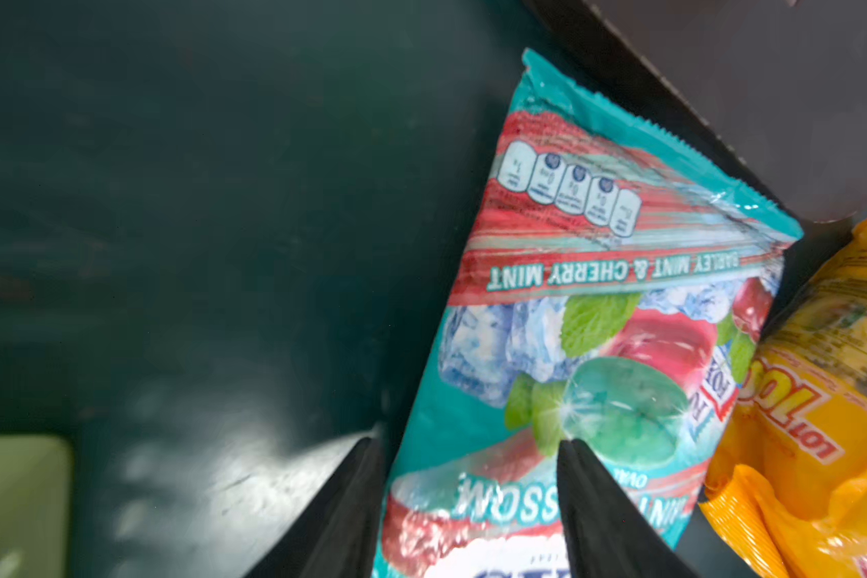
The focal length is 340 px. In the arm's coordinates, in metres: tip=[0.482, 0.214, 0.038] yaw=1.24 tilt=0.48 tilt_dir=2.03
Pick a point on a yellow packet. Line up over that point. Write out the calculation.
Yellow packet: pixel (826, 461)
Where the gripper would land: (467, 459)
Error right in the picture ≈ 0.123 m
Error up in the picture ≈ -0.015 m
Picture right, in the arm's axes = (cos(yaw), sin(yaw)) = (cos(1.24), sin(1.24)) = (0.325, 0.946)
Picture up, in the arm's axes = (-sin(yaw), cos(yaw)) = (-0.946, 0.325)
Move = error right × picture right + error up × picture up = 0.123 × (0.325, 0.946) + (-0.015) × (-0.946, 0.325) = (0.054, 0.111) m
Goal = tip + move = (0.482, 0.214) + (0.054, 0.111) = (0.536, 0.325) m
Length of the move = √(0.054² + 0.111²) = 0.123 m
Lined up to begin with (within 0.02 m)? 0.123 ≥ 0.02, so no
